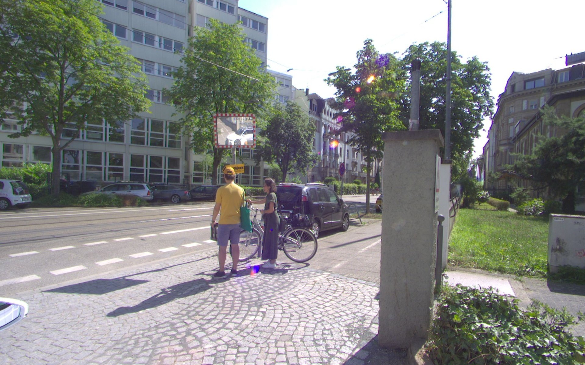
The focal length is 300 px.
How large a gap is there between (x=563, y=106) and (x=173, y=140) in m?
33.8

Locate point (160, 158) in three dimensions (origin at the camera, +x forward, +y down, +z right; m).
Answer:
(36.20, -3.48, -15.99)

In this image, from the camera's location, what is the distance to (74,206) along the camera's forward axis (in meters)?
16.9

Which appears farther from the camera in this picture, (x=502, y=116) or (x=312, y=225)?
(x=502, y=116)

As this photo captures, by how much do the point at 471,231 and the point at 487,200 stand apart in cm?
2140

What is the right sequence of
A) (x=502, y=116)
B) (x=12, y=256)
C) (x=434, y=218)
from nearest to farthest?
(x=434, y=218) → (x=12, y=256) → (x=502, y=116)

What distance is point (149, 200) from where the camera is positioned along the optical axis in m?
20.9

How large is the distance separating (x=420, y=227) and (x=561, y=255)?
4110 mm

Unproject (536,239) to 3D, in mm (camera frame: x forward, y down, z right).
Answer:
(7860, 1305, 6389)

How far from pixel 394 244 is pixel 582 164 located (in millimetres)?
12022

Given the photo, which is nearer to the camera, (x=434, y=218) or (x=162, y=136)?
(x=434, y=218)

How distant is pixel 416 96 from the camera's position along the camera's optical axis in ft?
9.55

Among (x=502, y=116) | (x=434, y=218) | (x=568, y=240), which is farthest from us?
(x=502, y=116)

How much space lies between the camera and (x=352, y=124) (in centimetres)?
1526

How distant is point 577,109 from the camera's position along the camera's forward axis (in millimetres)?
19629

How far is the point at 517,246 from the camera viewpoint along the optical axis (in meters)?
6.51

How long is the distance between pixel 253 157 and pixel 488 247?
32.7 m

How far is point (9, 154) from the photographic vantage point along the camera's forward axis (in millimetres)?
27805

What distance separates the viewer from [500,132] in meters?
54.6

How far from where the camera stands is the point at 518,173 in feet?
52.8

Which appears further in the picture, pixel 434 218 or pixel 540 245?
pixel 540 245

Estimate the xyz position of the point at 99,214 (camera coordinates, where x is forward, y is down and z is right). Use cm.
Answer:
(1319, 113, -853)

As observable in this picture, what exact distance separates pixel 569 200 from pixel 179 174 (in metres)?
32.4
